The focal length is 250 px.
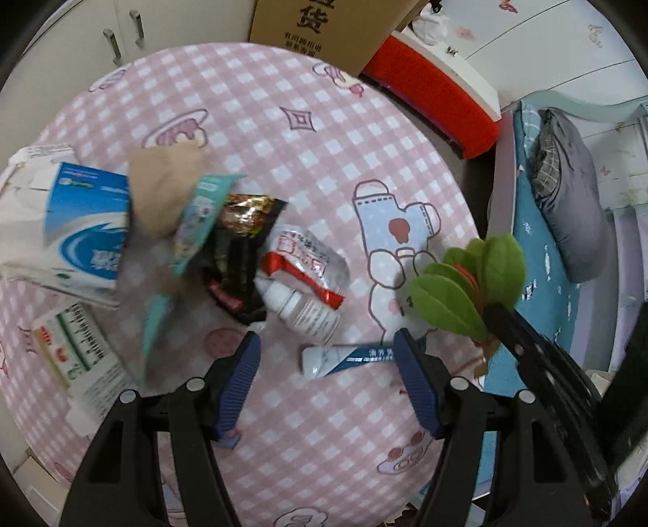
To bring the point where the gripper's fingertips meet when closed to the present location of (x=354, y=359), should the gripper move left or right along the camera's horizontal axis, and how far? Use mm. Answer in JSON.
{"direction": "right", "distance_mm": 19}

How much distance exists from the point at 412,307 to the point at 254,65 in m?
0.25

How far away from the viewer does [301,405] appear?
15.9 centimetres

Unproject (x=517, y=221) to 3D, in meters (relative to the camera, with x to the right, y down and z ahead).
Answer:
(0.752, -0.192, 0.750)

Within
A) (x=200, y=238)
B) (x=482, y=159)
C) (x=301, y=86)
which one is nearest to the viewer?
(x=200, y=238)

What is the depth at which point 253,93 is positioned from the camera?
15.7cm

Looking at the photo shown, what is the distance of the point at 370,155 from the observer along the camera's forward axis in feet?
0.61

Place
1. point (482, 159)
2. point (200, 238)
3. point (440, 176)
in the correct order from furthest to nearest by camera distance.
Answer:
point (482, 159), point (440, 176), point (200, 238)

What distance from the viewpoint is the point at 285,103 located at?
16.5 centimetres

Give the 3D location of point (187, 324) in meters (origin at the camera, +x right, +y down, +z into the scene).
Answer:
(-0.088, 0.034, 0.138)

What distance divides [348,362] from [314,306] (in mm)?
48

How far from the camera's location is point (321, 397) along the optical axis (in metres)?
0.16

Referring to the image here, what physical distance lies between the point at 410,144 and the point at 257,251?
0.562 ft

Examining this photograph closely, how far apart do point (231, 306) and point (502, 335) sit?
0.17 metres

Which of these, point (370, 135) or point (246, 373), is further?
point (370, 135)

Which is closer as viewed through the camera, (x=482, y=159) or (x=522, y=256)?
(x=522, y=256)

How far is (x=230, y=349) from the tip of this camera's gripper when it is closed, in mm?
66

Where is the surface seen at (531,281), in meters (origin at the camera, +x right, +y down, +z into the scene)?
(0.832, 0.044, 0.753)

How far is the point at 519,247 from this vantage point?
136 millimetres

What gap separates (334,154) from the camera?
176 millimetres

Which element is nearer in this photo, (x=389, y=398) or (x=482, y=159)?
(x=389, y=398)

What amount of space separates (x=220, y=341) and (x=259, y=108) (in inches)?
6.78

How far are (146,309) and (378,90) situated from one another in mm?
1410

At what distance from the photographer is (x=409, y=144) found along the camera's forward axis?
20.2cm

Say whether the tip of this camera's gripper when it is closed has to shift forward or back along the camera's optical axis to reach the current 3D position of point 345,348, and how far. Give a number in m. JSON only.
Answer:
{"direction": "forward", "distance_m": 0.037}

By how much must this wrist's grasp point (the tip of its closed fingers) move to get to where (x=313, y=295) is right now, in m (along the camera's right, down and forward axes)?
(-0.007, -0.020, 0.018)

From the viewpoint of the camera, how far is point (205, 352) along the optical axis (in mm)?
141
